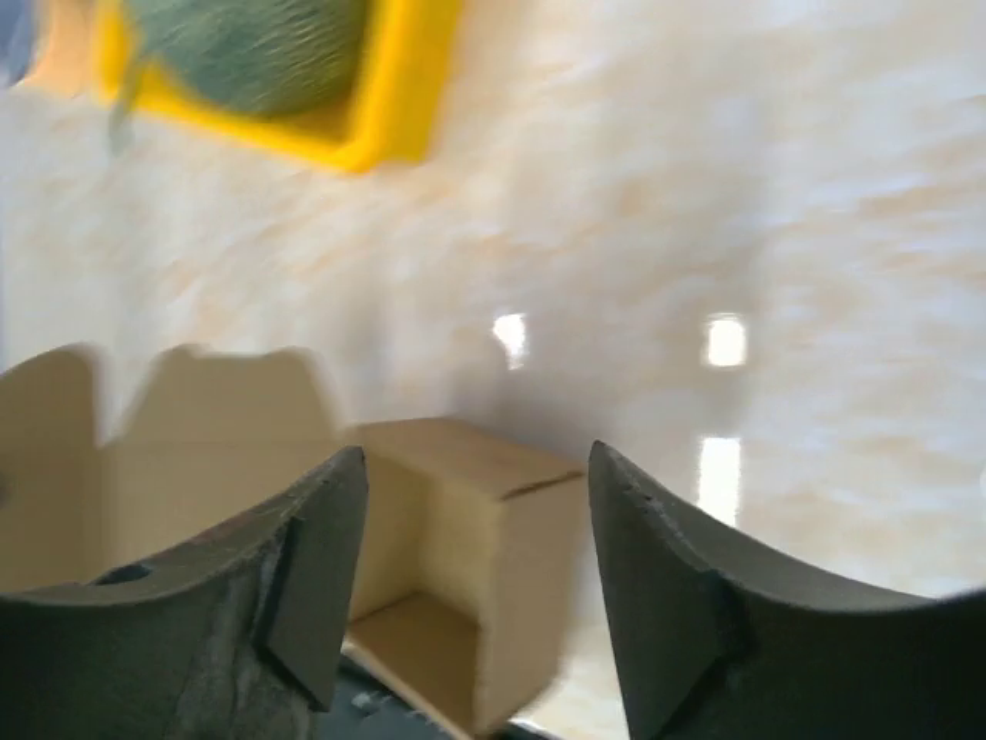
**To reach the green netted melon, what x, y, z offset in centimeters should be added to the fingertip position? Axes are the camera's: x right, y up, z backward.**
[-10.1, 16.4, -12.3]

